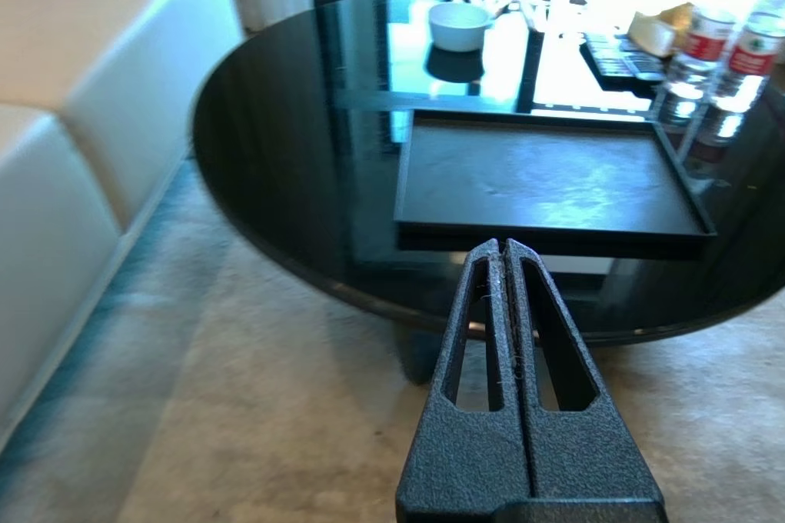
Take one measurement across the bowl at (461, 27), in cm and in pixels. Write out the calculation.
Physical span ≈ 9.9 cm
Edges: (430, 27), (487, 27)
Span in pixels = 487 - 430 = 57 px
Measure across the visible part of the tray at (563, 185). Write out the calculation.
Physical span ≈ 35.8 cm
Edges: (399, 178), (689, 191)
Span in pixels = √((689 - 399)² + (191 - 178)²) = 290 px
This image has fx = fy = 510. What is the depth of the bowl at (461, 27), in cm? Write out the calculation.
Depth = focal length × physical span / span in pixels = 510 × 9.9 / 57 = 88.6 cm
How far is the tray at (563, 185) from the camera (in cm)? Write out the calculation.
Depth = focal length × physical span / span in pixels = 510 × 35.8 / 290 = 63.0 cm
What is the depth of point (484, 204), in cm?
58.2
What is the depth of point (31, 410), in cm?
85.7
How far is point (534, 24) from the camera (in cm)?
99.1
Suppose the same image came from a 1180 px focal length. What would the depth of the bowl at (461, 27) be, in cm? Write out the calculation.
Depth = focal length × physical span / span in pixels = 1180 × 9.9 / 57 = 204.9 cm
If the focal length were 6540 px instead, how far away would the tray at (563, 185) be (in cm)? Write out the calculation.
Depth = focal length × physical span / span in pixels = 6540 × 35.8 / 290 = 807.4 cm
